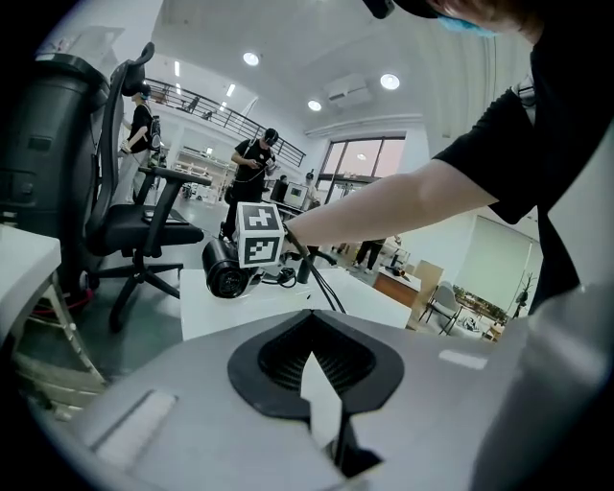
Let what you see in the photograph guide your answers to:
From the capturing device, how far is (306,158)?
5976mm

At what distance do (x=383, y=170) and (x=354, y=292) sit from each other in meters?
4.856

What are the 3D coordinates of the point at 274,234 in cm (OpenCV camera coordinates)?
(-5.0, -1.1, 20.6)

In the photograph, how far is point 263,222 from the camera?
0.206 m

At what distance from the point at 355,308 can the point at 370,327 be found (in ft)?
1.430

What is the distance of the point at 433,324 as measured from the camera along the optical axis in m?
1.922

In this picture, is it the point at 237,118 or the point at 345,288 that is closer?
the point at 345,288

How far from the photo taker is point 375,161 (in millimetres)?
4258

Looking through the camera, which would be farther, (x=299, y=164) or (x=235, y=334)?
(x=299, y=164)

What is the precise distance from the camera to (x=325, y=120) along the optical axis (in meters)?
4.852

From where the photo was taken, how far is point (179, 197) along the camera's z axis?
3355 millimetres

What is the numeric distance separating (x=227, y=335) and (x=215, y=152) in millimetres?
5745

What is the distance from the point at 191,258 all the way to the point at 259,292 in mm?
1275

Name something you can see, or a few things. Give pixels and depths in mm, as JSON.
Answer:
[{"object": "dryer", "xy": [223, 275], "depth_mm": 201}]

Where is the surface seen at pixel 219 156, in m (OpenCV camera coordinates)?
(-3.016, -2.874, 3.988)

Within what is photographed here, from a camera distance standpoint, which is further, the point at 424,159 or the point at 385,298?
the point at 424,159

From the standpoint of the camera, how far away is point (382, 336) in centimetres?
6.8

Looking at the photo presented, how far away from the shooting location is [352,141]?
4875mm
